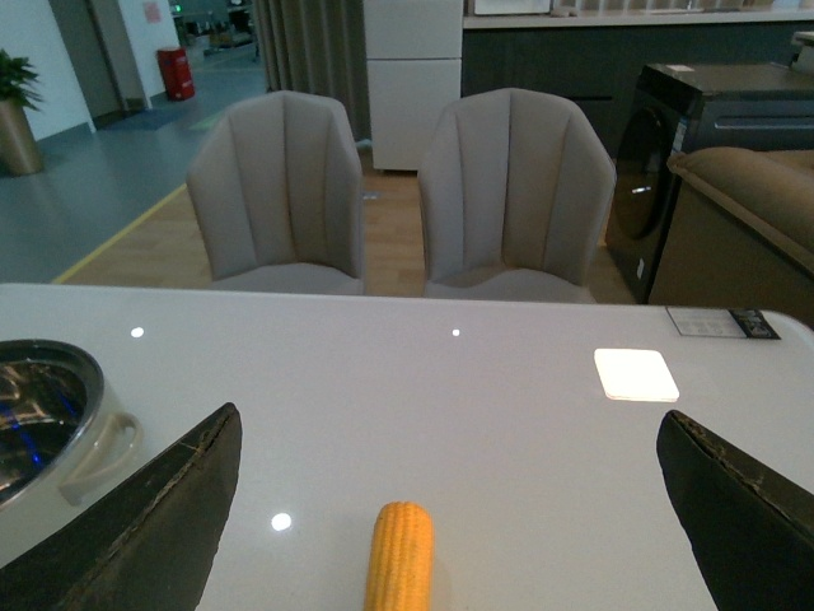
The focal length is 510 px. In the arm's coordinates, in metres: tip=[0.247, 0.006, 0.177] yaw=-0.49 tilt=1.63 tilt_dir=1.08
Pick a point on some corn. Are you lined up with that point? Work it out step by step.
Corn: pixel (400, 572)
Going straight down, the gripper lands: below the picture
Gap right in the picture ≈ -0.022 m
Gap up in the picture ≈ 0.165 m
Picture right, in the arm's axes = (cos(yaw), sin(yaw)) = (cos(-0.49), sin(-0.49)) = (0.882, -0.471)
Picture up, in the arm's axes = (-sin(yaw), cos(yaw)) = (0.471, 0.882)
Move = gap right × picture right + gap up × picture up = -0.022 × (0.882, -0.471) + 0.165 × (0.471, 0.882) = (0.058, 0.156) m
New position = tip + move = (0.247, 0.006) + (0.058, 0.156) = (0.305, 0.162) m
Distance to move = √(0.058² + 0.156²) = 0.166 m
Lined up (within 0.02 m)? 0.166 ≥ 0.02, so no
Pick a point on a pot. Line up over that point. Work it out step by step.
Pot: pixel (97, 442)
Going straight down, the gripper lands: below the picture
Gap right in the picture ≈ -0.258 m
Gap up in the picture ≈ 0.227 m
Picture right, in the arm's axes = (cos(yaw), sin(yaw)) = (cos(-0.49), sin(-0.49)) = (0.882, -0.471)
Picture up, in the arm's axes = (-sin(yaw), cos(yaw)) = (0.471, 0.882)
Move = gap right × picture right + gap up × picture up = -0.258 × (0.882, -0.471) + 0.227 × (0.471, 0.882) = (-0.121, 0.322) m
New position = tip + move = (0.247, 0.006) + (-0.121, 0.322) = (0.126, 0.328) m
Distance to move = √((-0.121)² + 0.322²) = 0.344 m
Lined up before moving (within 0.02 m)? 0.344 ≥ 0.02, so no
